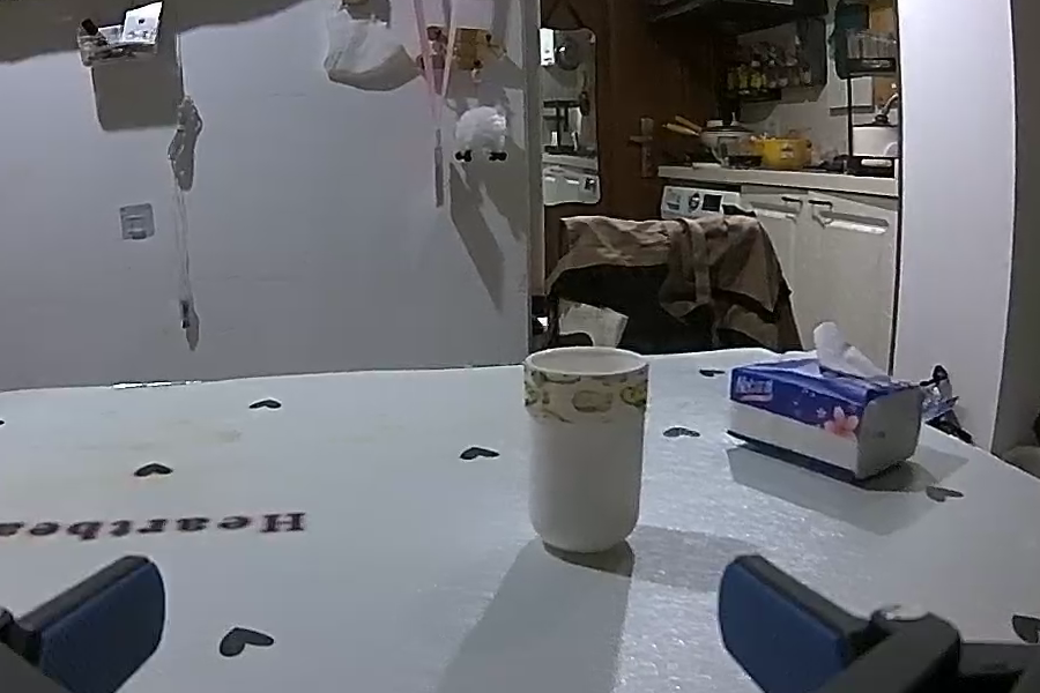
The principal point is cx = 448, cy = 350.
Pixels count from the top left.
> Output the position of the white cup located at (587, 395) relative to the camera: x, y, z in centimetres, axes x right, y down, z forward.
6.9, 2.2, 42.6
